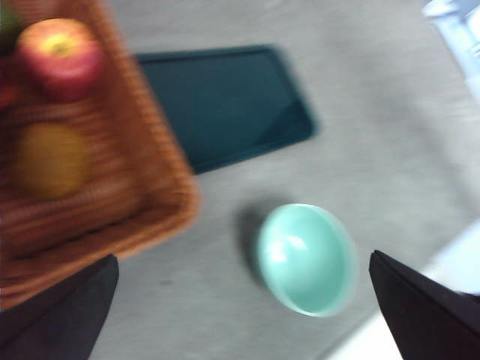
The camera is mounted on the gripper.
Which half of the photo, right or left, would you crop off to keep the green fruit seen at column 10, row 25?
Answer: Right.
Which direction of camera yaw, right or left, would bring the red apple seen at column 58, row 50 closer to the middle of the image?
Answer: Left.
